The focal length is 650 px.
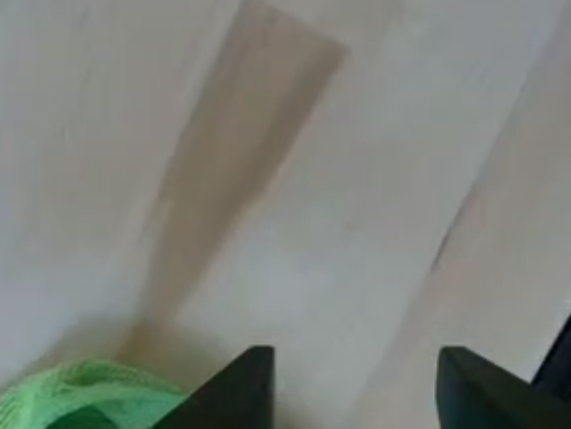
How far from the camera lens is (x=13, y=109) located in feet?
0.569

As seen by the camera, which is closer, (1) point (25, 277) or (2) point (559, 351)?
(1) point (25, 277)

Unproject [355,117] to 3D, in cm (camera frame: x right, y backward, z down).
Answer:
(2.0, -18.2, -2.7)

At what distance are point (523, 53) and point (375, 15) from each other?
4.4 cm

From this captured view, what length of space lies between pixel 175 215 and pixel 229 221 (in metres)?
0.015

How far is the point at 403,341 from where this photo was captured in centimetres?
19.6

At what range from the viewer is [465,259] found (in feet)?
0.634

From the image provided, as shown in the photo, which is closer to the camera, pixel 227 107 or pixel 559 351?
pixel 227 107

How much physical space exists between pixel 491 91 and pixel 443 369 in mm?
108

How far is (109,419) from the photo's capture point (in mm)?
172

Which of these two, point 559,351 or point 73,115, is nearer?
point 73,115

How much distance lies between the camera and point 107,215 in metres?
0.181

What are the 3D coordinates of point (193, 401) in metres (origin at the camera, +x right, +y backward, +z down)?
(-0.012, -0.081, 0.024)

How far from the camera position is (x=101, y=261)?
183mm

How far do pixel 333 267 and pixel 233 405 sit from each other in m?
0.112

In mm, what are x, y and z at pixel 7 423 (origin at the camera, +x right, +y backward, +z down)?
(-74, -170, 56)

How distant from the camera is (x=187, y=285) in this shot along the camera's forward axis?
18.6 cm

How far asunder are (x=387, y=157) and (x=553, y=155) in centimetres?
5.0

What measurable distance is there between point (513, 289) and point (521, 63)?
2.64 inches

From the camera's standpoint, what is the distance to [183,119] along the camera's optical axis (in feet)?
0.584

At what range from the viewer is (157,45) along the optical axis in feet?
0.571
